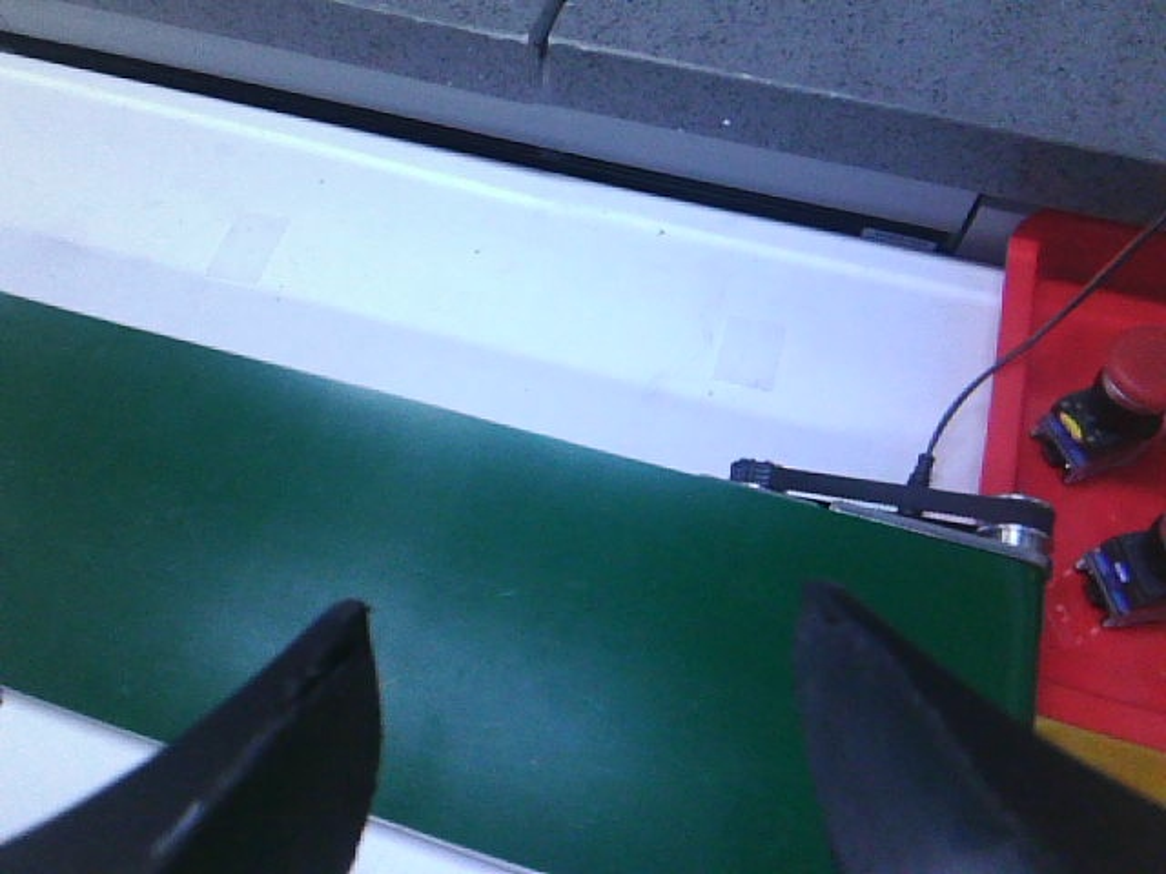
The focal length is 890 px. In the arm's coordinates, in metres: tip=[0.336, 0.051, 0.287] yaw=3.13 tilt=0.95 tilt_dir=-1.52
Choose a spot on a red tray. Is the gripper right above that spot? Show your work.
Red tray: at (1103, 678)
Going straight down, the gripper lands at: (652, 864)
Error right in the image: about 0.183 m
Error up in the image: about 0.069 m
Image right, in the arm's axes = (cos(yaw), sin(yaw)) = (cos(3.13), sin(3.13)) = (-1.000, 0.012)
Image up, in the arm's axes = (-sin(yaw), cos(yaw)) = (-0.012, -1.000)
Move = error right * image right + error up * image up = 0.183 * (-1.000, 0.012) + 0.069 * (-0.012, -1.000) = (-0.184, -0.067) m
New position = tip + move = (0.336, 0.051) + (-0.184, -0.067) = (0.152, -0.016) m
Length of the move = sqrt((-0.184)^2 + (-0.067)^2) = 0.196 m
Lined up (within 0.02 m)? 0.196 >= 0.02, so no
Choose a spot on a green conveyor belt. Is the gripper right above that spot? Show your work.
Green conveyor belt: at (585, 609)
Going straight down, the gripper lands at: (652, 864)
Error right in the image: about -0.018 m
Error up in the image: about 0.081 m
Image right, in the arm's axes = (cos(yaw), sin(yaw)) = (cos(3.13), sin(3.13)) = (-1.000, 0.012)
Image up, in the arm's axes = (-sin(yaw), cos(yaw)) = (-0.012, -1.000)
Move = error right * image right + error up * image up = -0.018 * (-1.000, 0.012) + 0.081 * (-0.012, -1.000) = (0.017, -0.081) m
New position = tip + move = (0.336, 0.051) + (0.017, -0.081) = (0.353, -0.030) m
Length of the move = sqrt(0.017^2 + (-0.081)^2) = 0.083 m
Lined up (within 0.02 m)? 0.083 >= 0.02, so no
